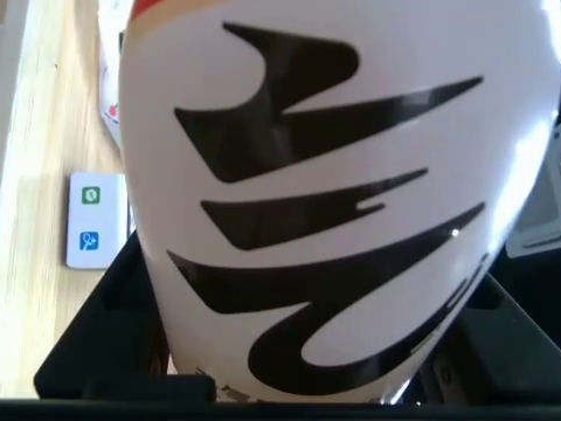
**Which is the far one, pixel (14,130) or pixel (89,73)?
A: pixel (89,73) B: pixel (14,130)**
A

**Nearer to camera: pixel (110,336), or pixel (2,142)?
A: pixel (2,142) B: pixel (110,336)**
B

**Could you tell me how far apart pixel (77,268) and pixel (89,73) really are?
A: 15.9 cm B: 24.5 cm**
B

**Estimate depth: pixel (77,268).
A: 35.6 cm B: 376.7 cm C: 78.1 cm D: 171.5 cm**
A

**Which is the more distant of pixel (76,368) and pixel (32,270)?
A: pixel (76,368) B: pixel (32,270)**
B

